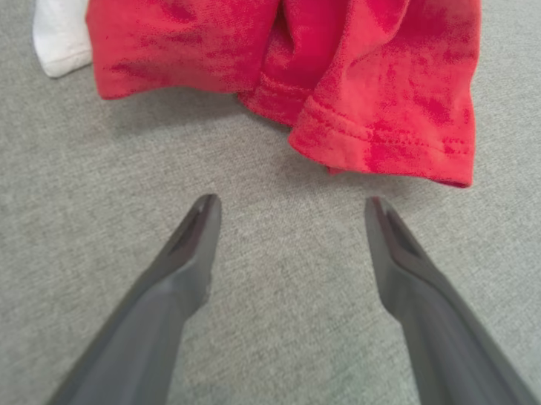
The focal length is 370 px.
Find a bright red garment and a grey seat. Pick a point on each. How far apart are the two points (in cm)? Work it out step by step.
Bright red garment: at (306, 11), depth ≈ 12.1 cm
Grey seat: at (58, 176), depth ≈ 12.5 cm
Gap in the image plane ≈ 10.1 cm
Depth gap = 12.5 - 12.1 = 0.4 cm
Distance = sqrt(gap in the image plane^2 + depth gap^2) = sqrt(10.1^2 + 0.4^2) = 10.1 cm
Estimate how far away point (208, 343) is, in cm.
10.7
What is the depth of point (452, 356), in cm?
6.2
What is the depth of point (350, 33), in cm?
11.1
